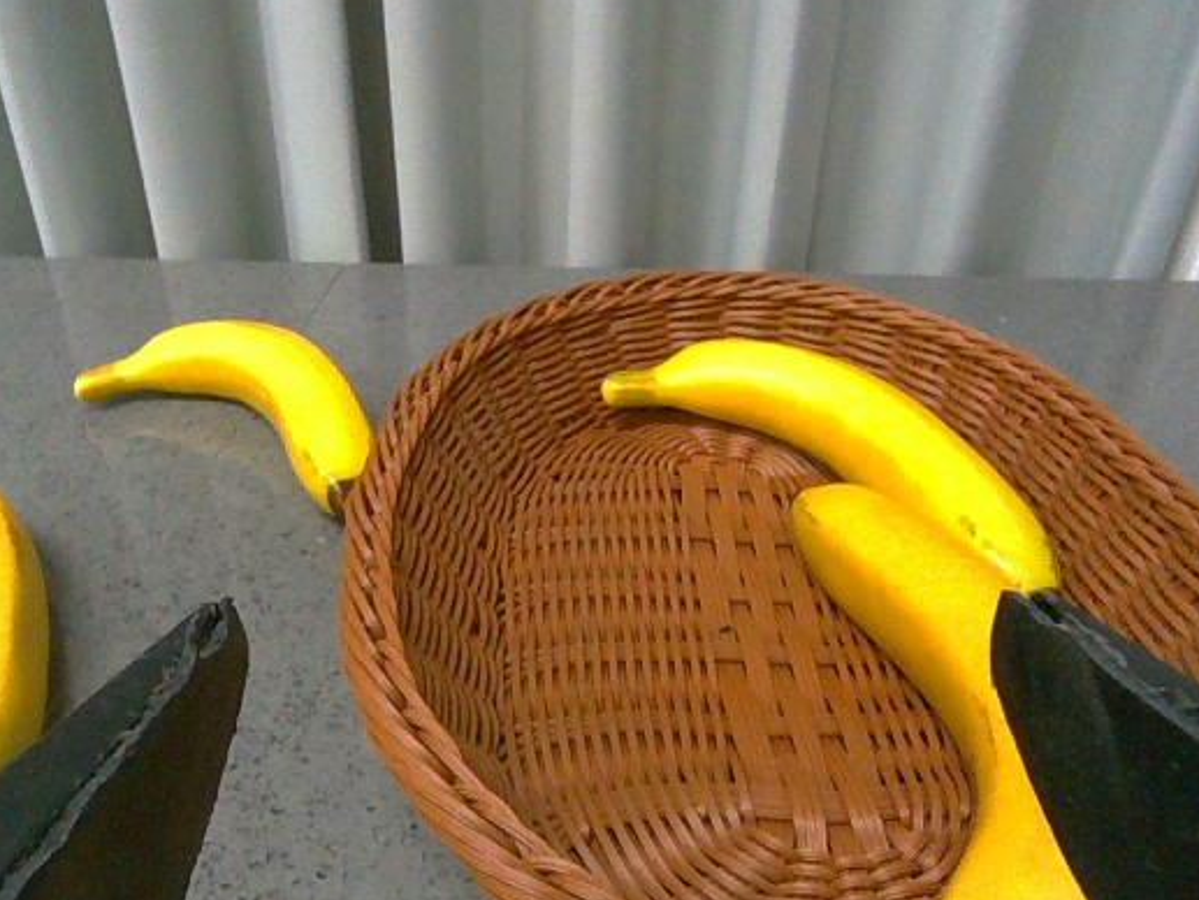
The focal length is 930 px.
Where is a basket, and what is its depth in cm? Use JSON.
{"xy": [666, 755], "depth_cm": 26.6}
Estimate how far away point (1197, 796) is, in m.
0.073
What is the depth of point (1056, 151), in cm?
61.2
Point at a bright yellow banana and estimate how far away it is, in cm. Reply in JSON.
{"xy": [882, 441], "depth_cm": 35.0}
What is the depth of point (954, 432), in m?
0.372
